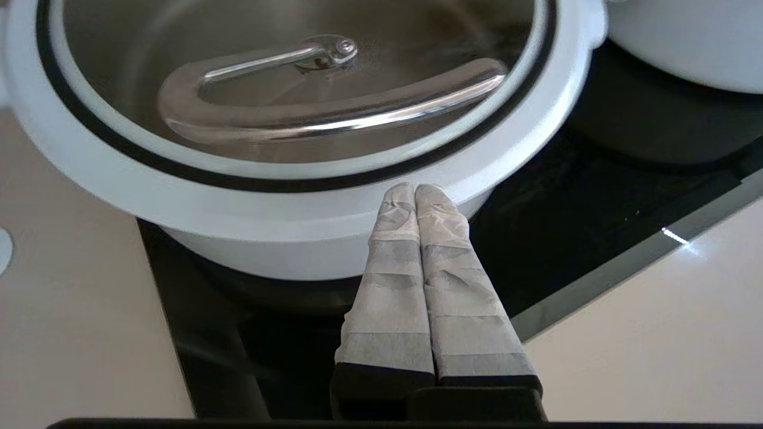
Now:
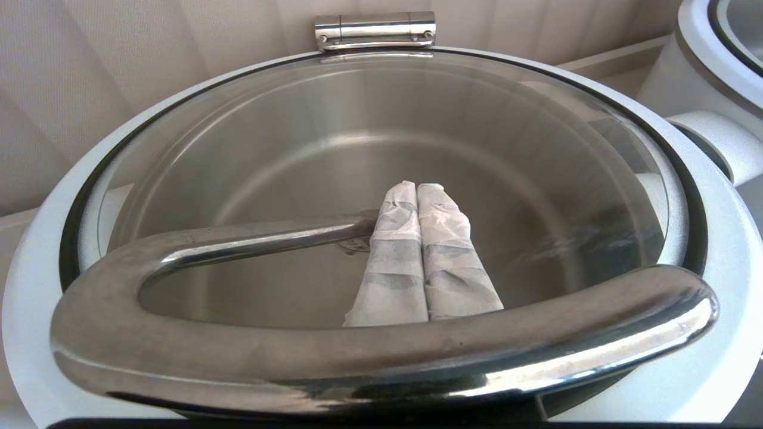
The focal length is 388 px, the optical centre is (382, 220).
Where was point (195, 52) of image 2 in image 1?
out of view
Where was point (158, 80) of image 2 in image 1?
out of view
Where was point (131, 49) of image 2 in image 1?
out of view
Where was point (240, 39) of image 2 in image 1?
out of view
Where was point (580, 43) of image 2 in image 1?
out of view
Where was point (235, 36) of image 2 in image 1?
out of view
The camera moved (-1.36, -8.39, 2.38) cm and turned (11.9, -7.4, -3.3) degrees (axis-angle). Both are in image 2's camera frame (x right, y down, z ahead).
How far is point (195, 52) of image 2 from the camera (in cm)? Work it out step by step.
In image 1: out of view, so can't triangulate
Depth ≈ 31.3 cm
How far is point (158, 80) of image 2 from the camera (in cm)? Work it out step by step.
In image 1: out of view, so can't triangulate
Depth ≈ 32.1 cm
